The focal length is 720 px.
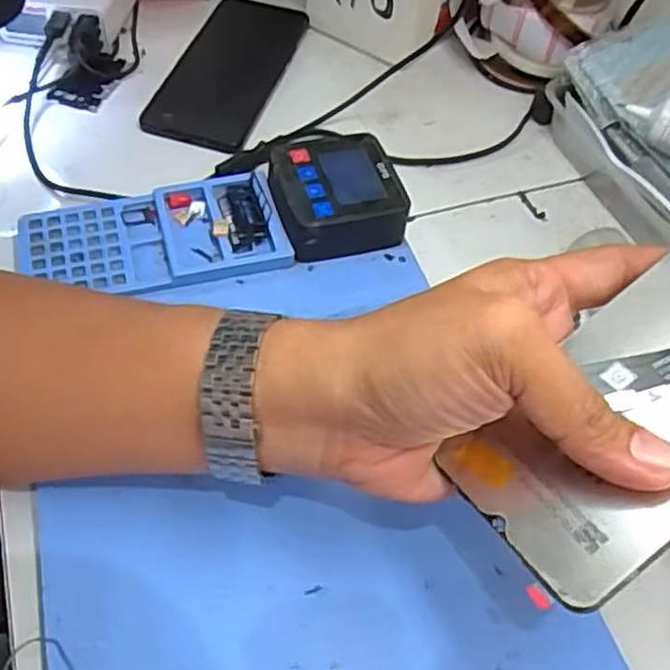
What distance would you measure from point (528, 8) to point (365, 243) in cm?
23.9

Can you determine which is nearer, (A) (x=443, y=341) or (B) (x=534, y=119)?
(A) (x=443, y=341)

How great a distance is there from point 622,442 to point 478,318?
58 millimetres

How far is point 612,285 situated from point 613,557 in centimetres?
10.1

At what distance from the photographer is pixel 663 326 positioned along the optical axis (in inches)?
10.71

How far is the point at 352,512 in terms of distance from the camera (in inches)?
13.16

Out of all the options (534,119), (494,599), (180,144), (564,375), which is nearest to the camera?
(564,375)

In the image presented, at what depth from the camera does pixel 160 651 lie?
0.953 feet

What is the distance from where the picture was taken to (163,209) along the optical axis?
1.349ft

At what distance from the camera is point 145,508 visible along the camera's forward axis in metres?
0.32

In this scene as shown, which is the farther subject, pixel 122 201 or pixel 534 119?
pixel 534 119

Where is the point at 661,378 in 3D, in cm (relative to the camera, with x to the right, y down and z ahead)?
(10.9, 1.3, 26.0)

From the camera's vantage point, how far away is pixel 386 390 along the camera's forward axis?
0.24 m

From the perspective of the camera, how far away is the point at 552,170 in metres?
0.49

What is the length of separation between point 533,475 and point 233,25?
432 millimetres

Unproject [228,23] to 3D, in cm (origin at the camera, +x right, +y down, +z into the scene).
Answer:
(-8.4, -24.9, 54.3)

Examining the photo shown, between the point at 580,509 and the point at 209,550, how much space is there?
15.2 cm

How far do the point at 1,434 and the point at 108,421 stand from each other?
4.8 centimetres

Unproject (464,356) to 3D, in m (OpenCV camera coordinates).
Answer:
(0.038, 0.006, 0.228)

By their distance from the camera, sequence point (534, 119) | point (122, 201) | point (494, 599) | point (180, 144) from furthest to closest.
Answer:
1. point (534, 119)
2. point (180, 144)
3. point (122, 201)
4. point (494, 599)

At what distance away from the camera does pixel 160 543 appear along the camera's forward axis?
1.027ft

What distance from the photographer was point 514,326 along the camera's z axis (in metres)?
0.23
